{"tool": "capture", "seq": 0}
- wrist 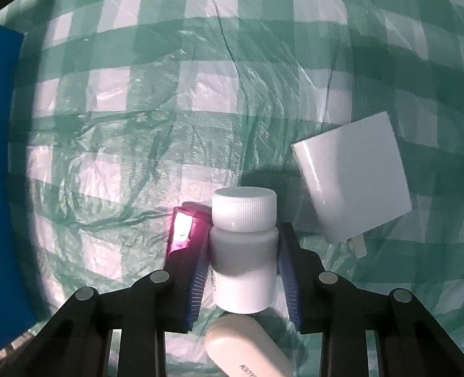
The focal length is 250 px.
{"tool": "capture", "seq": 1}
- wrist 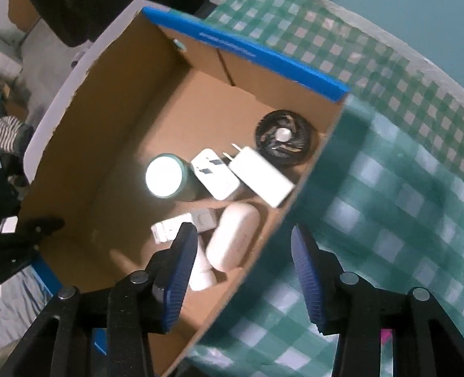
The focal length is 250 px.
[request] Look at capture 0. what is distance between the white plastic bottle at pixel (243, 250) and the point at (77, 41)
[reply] approx. 7.3 in
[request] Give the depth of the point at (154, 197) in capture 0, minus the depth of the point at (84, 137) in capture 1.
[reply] -4.2 in
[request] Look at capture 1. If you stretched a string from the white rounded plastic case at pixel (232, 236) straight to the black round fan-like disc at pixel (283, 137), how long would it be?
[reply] approx. 4.4 in
